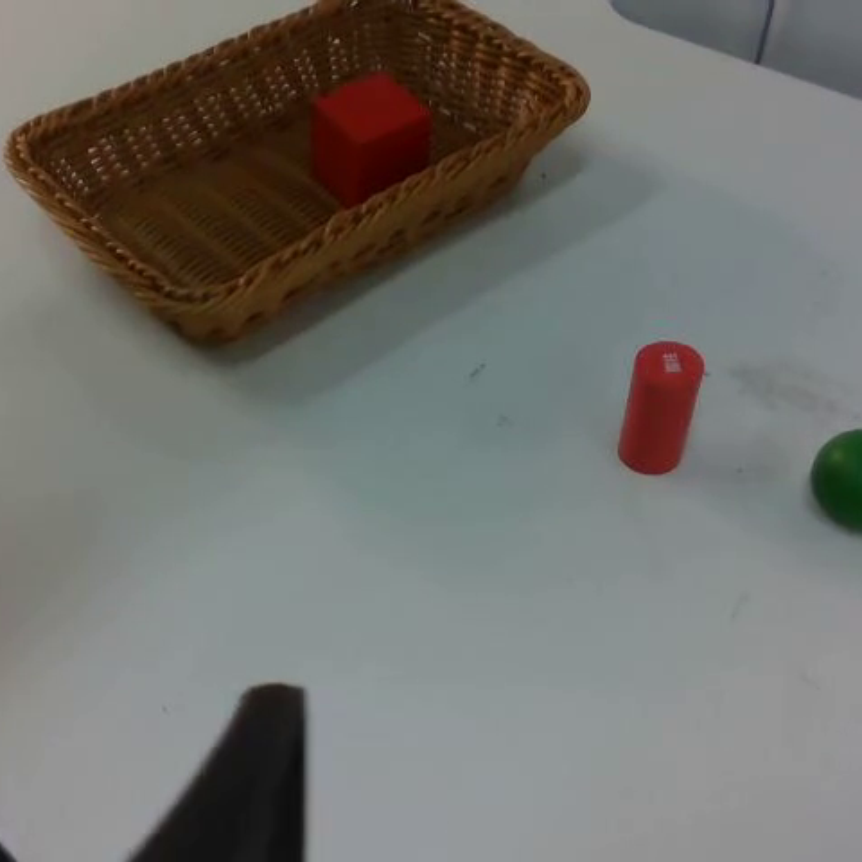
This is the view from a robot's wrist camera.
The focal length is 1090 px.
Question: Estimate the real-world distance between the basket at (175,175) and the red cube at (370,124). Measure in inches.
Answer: Approximately 5 inches.

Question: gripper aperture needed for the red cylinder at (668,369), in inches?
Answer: Approximately 1 inch.

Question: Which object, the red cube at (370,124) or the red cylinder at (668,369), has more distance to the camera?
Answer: The red cube.

